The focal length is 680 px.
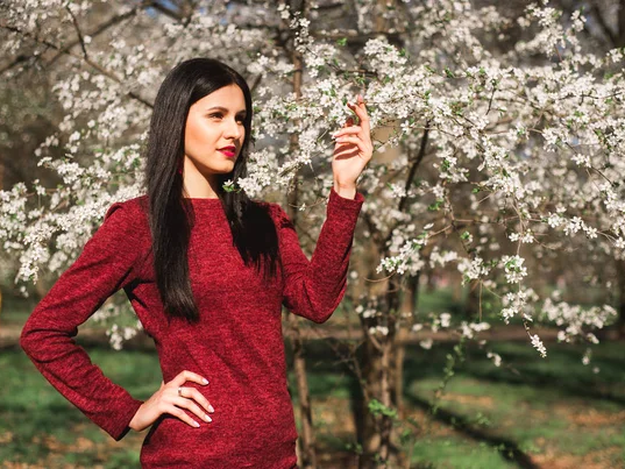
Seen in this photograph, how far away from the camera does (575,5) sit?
13479 mm

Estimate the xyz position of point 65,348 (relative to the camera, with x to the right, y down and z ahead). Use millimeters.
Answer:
(-768, 355, 2100)

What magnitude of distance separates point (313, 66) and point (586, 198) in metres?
2.38

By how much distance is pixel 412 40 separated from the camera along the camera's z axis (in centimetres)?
551

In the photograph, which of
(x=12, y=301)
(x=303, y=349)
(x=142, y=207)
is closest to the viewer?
(x=142, y=207)

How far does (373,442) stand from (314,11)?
11.7 ft

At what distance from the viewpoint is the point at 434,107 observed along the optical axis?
2.77m

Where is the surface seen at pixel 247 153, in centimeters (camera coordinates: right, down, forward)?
(-25, -31, 258)

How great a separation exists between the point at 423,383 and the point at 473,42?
8.47 m

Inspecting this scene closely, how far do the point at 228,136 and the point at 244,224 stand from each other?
31 centimetres

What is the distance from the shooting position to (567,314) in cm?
510

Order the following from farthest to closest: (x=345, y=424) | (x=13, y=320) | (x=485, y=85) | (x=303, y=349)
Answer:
(x=13, y=320), (x=345, y=424), (x=303, y=349), (x=485, y=85)

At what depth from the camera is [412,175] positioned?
4380 mm

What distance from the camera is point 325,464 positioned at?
23.5 feet

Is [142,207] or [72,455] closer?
[142,207]

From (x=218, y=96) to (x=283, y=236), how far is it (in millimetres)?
554

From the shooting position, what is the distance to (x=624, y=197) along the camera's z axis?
497 centimetres

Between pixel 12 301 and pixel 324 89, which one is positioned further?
pixel 12 301

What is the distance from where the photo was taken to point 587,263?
1346cm

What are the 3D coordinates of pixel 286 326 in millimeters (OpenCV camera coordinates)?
(-179, 641, 4714)

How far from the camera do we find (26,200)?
4154 mm

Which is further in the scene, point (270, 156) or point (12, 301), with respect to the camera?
point (12, 301)

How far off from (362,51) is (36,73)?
2.73m
